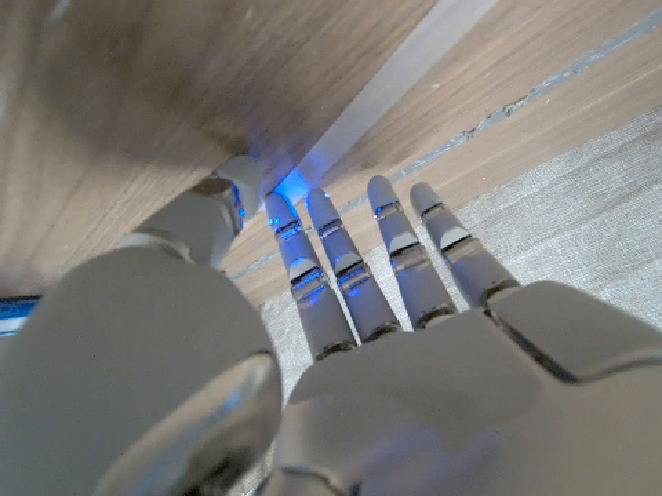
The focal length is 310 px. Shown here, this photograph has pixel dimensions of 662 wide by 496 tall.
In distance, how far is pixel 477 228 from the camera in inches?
17.07

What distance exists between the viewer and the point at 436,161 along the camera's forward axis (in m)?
0.22

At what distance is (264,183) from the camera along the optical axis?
0.15m

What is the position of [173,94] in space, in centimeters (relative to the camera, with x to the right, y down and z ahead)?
(-4.4, -3.9, 8.9)

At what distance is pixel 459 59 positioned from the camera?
0.394ft

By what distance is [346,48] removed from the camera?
95 millimetres

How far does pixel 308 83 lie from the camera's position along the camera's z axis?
0.338ft

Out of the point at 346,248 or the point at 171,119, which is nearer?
the point at 171,119

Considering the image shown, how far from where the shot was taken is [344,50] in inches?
3.76

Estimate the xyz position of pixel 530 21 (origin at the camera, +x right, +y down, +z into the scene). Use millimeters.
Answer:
(75, -78, 113)

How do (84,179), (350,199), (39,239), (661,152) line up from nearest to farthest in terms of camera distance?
(84,179)
(39,239)
(350,199)
(661,152)

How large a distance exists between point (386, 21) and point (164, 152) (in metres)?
0.08

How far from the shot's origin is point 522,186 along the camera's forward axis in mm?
401

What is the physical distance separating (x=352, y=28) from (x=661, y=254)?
0.43 m

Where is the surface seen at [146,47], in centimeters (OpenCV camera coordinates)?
(-4.2, -4.3, 7.5)

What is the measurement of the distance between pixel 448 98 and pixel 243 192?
104 mm

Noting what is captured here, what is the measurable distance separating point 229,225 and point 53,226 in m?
0.09

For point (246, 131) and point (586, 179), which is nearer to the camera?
point (246, 131)

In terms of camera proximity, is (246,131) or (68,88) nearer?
(68,88)

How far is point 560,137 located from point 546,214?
12.4 cm

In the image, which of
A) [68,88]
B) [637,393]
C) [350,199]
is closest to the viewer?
[637,393]

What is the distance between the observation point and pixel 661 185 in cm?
32.1

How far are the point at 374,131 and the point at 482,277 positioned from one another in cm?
8.2
